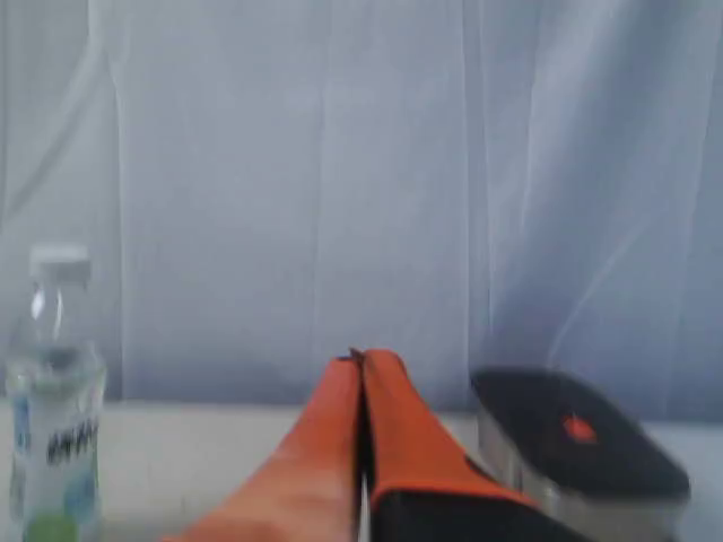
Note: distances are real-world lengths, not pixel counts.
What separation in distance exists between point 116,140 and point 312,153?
23.5 centimetres

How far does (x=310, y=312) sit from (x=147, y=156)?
0.283 m

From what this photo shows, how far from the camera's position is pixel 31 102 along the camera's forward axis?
66.0cm

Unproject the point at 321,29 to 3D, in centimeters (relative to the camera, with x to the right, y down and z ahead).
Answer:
(-4.7, -26.4, 67.5)

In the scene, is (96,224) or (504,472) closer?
(504,472)

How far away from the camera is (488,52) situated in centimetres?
69.8

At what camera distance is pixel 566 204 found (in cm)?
74.9

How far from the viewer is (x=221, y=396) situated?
75.9 centimetres

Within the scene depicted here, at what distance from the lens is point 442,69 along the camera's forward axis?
69.7 centimetres

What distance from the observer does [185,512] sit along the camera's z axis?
1.645 feet

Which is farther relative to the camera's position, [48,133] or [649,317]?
[649,317]

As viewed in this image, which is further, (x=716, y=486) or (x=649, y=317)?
(x=649, y=317)

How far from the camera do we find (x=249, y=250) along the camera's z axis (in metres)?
0.721

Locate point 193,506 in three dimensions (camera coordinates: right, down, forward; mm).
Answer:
(-151, 234, 510)

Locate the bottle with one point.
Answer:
[51,400]

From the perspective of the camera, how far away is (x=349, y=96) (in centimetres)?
69.3

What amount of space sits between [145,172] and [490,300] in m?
0.481

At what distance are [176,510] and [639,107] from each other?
27.87 inches
